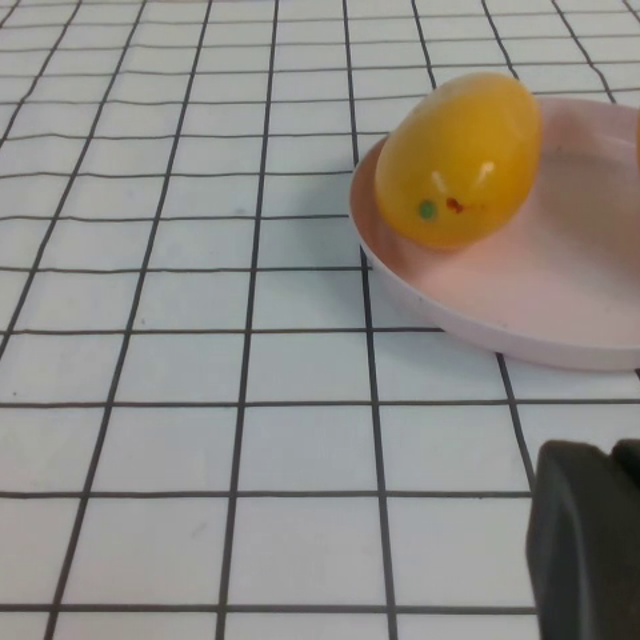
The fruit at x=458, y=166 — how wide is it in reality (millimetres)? Roughly 58 mm
